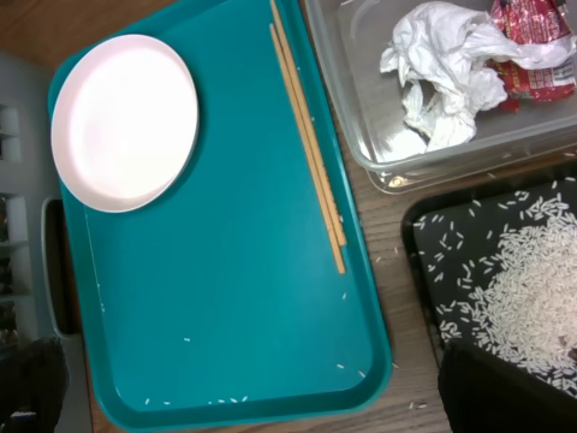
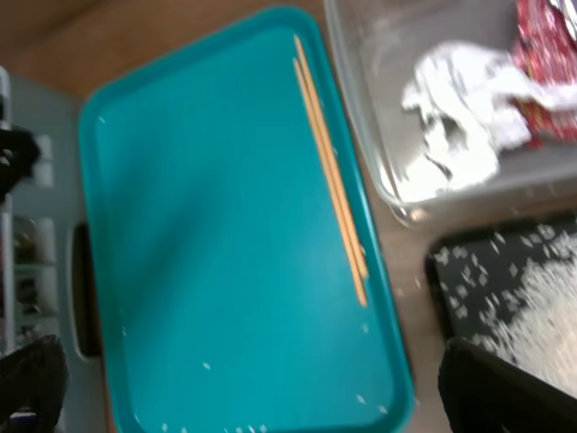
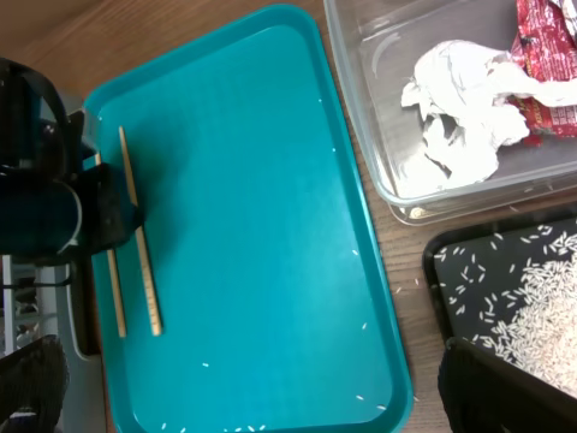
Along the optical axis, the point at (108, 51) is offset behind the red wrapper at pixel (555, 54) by 17.1 cm.
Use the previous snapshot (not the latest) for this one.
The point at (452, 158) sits 32.2 cm from the camera.
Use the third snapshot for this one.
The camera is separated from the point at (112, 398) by 39.7 cm.
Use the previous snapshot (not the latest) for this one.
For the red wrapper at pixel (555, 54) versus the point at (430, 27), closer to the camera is the red wrapper at pixel (555, 54).
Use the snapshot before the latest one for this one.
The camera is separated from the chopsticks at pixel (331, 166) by 36.6 cm.
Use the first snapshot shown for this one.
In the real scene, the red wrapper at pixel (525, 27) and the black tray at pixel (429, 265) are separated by 18.5 cm, point to point.
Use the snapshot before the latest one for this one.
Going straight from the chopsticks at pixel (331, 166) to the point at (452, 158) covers 10.1 cm.
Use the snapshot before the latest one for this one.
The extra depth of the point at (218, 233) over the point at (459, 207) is 6.2 cm.
